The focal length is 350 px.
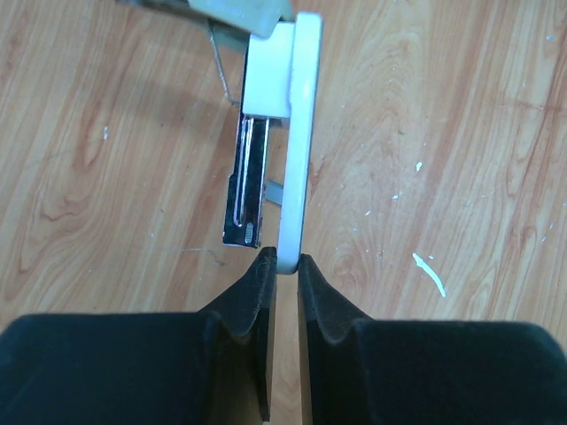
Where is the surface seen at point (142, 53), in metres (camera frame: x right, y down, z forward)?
(-0.106, -0.117, 0.247)

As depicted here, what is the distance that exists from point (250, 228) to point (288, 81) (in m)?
0.059

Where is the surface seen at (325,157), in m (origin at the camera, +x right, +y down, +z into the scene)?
(0.025, -0.040, 0.235)

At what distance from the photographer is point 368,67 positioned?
0.239 metres

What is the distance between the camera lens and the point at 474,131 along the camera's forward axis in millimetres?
232

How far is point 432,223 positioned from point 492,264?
46 millimetres

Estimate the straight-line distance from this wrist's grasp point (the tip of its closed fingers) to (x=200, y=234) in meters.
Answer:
0.104

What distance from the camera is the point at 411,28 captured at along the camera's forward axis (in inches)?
9.45

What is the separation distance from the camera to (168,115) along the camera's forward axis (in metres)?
0.242

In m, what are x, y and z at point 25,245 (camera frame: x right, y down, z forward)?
(-0.184, 0.021, 0.239)

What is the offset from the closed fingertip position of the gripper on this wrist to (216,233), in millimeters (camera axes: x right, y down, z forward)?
(-48, -7, 85)

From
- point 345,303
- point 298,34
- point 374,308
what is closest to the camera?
point 345,303

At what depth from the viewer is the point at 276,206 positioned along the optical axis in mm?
233

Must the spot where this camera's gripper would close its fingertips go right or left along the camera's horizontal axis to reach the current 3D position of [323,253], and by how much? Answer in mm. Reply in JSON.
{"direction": "right", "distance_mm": 24}

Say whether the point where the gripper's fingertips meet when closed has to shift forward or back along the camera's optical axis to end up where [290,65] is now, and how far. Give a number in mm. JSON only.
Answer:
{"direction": "back", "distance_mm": 19}

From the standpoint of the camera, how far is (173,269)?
233 mm

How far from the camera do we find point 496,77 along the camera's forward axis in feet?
0.769

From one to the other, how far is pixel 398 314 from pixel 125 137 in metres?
0.222

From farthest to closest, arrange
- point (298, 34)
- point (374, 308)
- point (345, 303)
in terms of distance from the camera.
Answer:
point (374, 308), point (298, 34), point (345, 303)

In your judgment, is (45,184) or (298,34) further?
(45,184)

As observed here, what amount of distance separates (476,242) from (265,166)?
6.42 inches

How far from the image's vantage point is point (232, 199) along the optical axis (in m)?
0.138

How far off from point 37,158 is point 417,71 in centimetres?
27.4

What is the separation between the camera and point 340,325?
2.87 inches

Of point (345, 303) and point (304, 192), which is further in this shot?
point (304, 192)

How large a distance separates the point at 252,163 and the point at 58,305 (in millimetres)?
192

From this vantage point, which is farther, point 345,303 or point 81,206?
point 81,206
